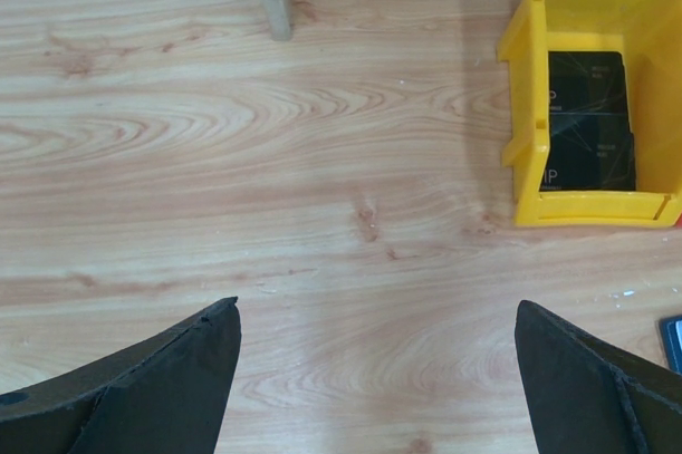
Relative to the jaws, the side-to-side position of the yellow bin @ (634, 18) is 197 mm right.
The yellow bin has a depth from the camera of 370 mm.
